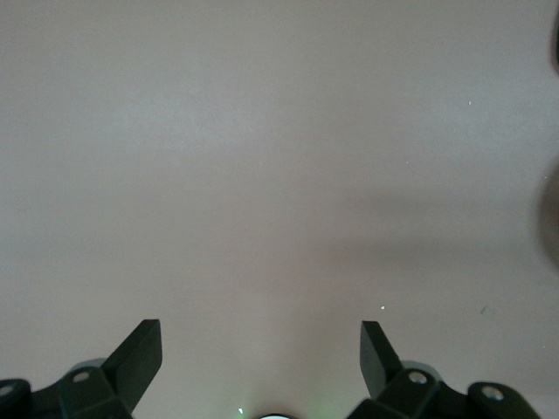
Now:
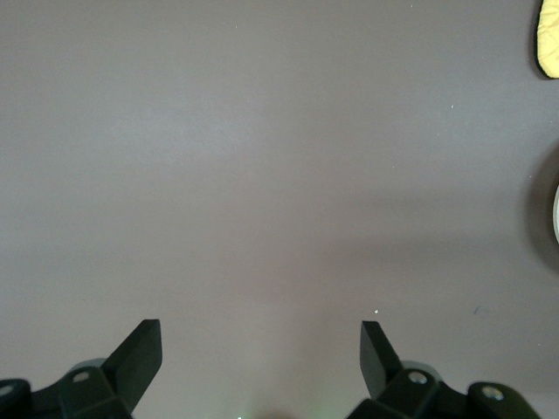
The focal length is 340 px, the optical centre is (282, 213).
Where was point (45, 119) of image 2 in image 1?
[53, 99]
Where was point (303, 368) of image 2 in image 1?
[306, 363]
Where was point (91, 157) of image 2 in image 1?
[98, 141]
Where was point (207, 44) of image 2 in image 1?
[222, 29]
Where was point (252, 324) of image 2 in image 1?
[257, 316]
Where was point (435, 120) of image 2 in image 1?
[452, 116]
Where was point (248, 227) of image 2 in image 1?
[257, 218]
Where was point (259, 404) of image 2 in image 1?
[261, 397]
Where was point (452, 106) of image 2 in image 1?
[471, 103]
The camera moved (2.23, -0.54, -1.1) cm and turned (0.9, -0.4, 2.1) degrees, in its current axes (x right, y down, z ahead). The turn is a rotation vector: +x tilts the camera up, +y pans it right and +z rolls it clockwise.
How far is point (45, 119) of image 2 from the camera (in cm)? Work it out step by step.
Match in image 1: (53, 99)
Lens distortion: small
Without the rotation = (53, 99) rotated by (-0.9, 0.4, -2.1) degrees = (54, 114)
Shift in x = 54 - 45 = 9 px, too small to triangulate
Depth: about 61.8 cm
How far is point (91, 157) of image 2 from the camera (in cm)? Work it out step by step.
Match in image 1: (98, 141)
Lens distortion: small
Without the rotation = (98, 141) rotated by (-0.9, 0.4, -2.1) degrees = (99, 154)
Shift in x = 99 - 91 = 8 px, too small to triangulate
Depth: about 62.6 cm
